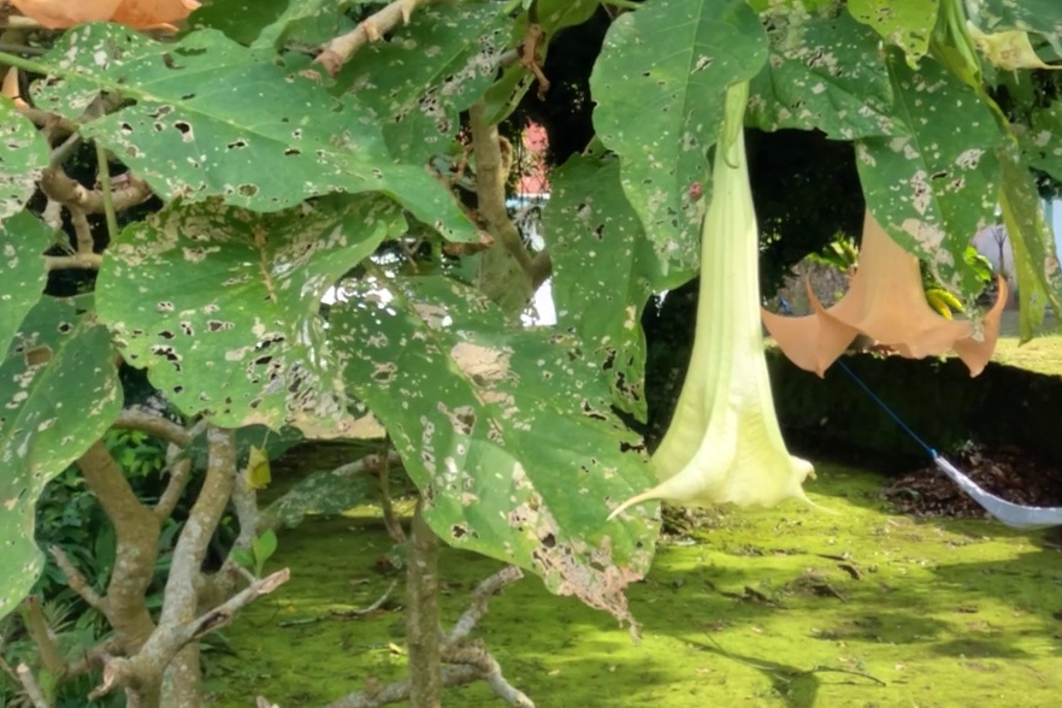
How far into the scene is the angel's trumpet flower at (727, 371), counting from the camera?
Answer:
0.982 metres.
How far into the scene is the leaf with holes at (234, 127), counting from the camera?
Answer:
0.999 metres.
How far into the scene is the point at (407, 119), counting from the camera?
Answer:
1.089 metres.
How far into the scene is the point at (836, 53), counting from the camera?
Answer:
1.049 metres.
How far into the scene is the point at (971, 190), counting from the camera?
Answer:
1.068 metres.
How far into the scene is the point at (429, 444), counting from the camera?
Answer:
1.016 metres.
